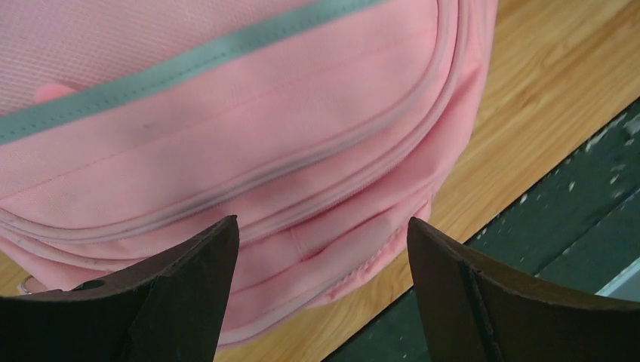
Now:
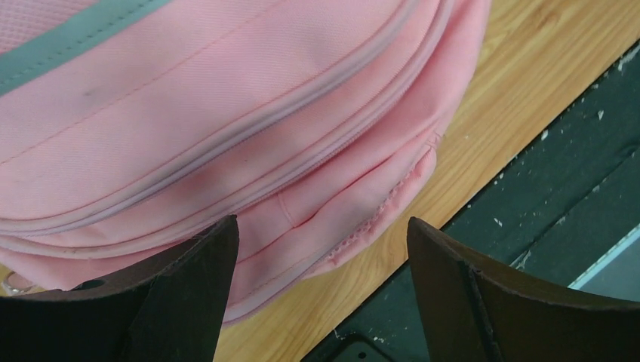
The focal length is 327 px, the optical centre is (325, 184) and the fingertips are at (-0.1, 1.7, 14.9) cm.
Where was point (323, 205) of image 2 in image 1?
[330, 243]
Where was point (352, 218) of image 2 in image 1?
[353, 257]
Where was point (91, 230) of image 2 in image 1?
[117, 245]
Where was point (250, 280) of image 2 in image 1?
[258, 306]
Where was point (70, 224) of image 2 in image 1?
[104, 237]
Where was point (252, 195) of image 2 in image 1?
[267, 228]
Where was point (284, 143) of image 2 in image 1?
[300, 187]
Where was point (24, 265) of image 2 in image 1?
[43, 271]
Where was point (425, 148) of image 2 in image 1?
[423, 201]
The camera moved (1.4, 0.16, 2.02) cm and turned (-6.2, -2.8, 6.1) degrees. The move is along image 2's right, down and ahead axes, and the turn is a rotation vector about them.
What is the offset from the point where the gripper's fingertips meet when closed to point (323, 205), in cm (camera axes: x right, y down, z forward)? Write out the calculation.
Same point in image 1: (330, 243)
Lens distortion: small
Corrected for the turn = (330, 243) rotated by (6.2, 2.8, -6.1) degrees = (350, 205)
Shift in x = 350 - 323 = 27 px
Pixels from centre = 350 - 325 = 25 px
Depth = (focal length × move right - pixels from centre × move ahead) / shift = (327 × 1.4 - 25 × 2.02) / 27 = (457.8 - 50.5) / 27 = 407.3 / 27 = 15.1 cm
Right of the camera = (x - centre x) × depth / focal length = (323 - 325) × 15.1 / 327 = -0.1 cm
Down from the camera = (y - centre y) × depth / focal length = (205 - 184) × 15.1 / 327 = 1.0 cm
From the fingertips = (right, down, depth) - fingertips = (-0.1, 1.0, 15.1) - (-0.1, 1.7, 14.9) = (0.0, -0.7, 0.2) cm
Is that point where the fingertips would close? maybe
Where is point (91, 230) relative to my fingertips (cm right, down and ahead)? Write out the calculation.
Same point in image 1: (117, 245)
Lens distortion: small
Corrected for the turn = (117, 245) rotated by (6.2, 2.8, -6.1) degrees = (147, 228)
Shift in x = 147 - 91 = 56 px
Pixels from centre = 147 - 325 = -178 px
Depth = (focal length × move right - pixels from centre × move ahead) / shift = (327 × 1.4 - (-178) × 2.02) / 56 = (457.8 - (-359.56)) / 56 = 817.36 / 56 = 14.6 cm
Right of the camera ≈ -10.6 cm
Down from the camera ≈ 2.1 cm
From the fingertips = (right, down, depth) - fingertips = (-10.6, 2.1, 14.6) - (-0.1, 1.7, 14.9) = (-10.5, 0.4, -0.3) cm
Is that point where the fingertips would close? no
